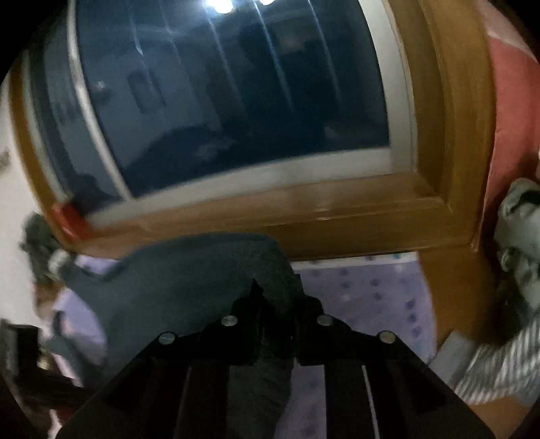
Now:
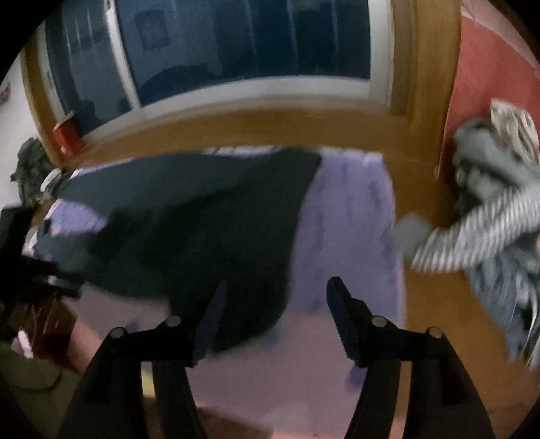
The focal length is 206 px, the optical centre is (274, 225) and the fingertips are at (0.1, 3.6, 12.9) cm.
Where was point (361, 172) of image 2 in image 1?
[396, 287]
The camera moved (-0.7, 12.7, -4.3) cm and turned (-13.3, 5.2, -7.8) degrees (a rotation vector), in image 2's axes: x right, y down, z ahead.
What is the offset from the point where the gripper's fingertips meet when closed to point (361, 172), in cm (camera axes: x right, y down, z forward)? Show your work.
Same point in image 1: (396, 287)
Lens distortion: too large to triangulate
Depth ≈ 29.5 cm
Right of the camera ≈ 13.8 cm
Down from the camera ≈ -8.3 cm
Offset = (right, down, depth) - fingertips = (13.8, -8.3, 29.5) - (0.1, 3.6, 12.9) = (13.7, -11.9, 16.6) cm
Between the fingers? no
